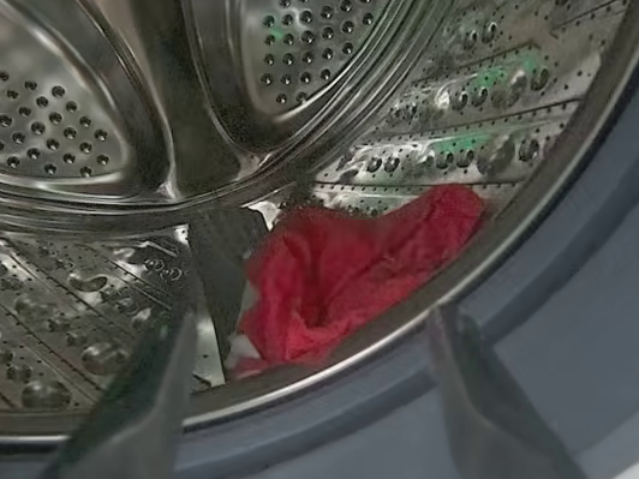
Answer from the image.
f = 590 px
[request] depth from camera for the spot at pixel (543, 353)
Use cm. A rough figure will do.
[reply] 21 centimetres.
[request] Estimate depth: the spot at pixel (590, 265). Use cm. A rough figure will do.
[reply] 22 centimetres.
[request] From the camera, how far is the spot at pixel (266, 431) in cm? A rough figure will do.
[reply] 24 centimetres.
